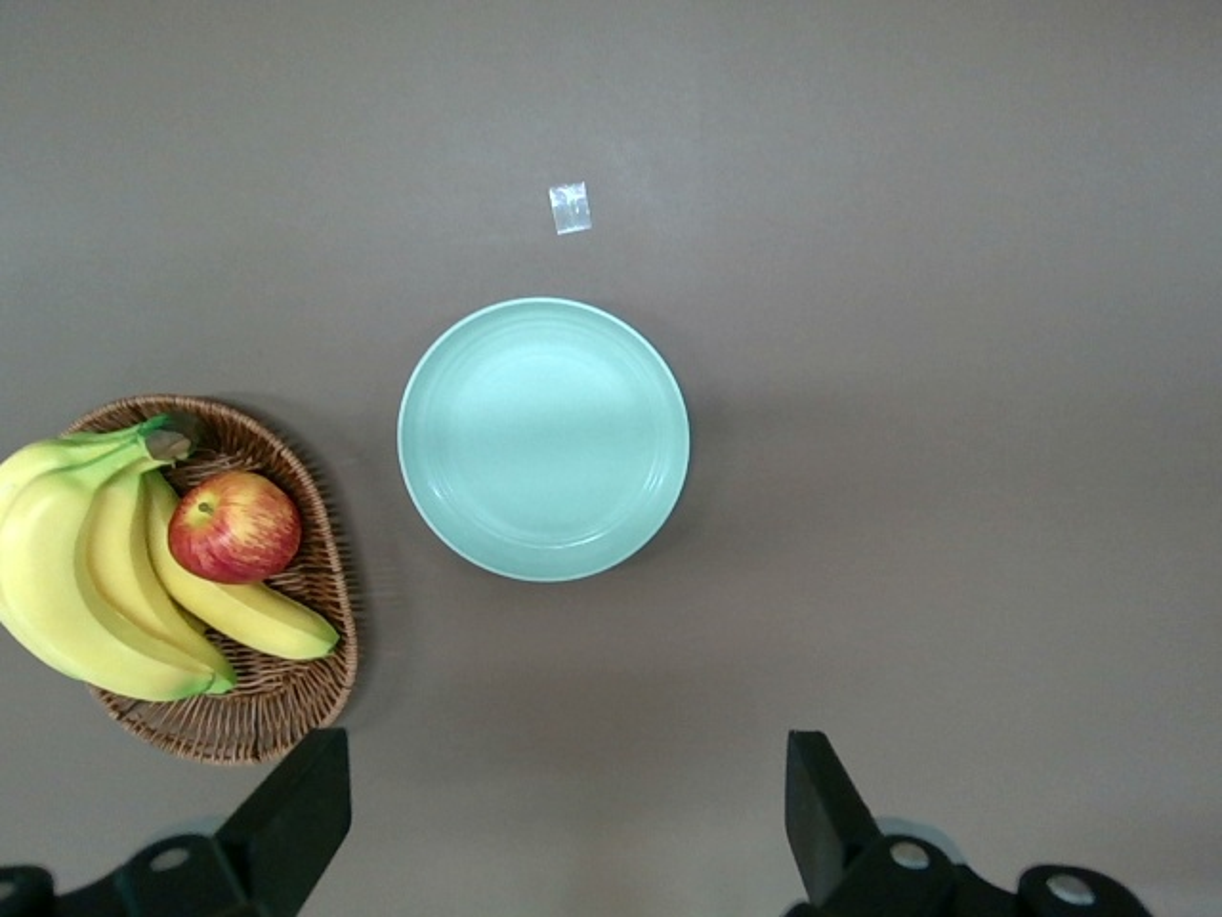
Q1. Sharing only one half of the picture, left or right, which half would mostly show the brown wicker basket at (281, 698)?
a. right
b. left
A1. b.

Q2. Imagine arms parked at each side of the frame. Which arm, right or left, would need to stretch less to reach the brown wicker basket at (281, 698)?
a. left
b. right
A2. a.

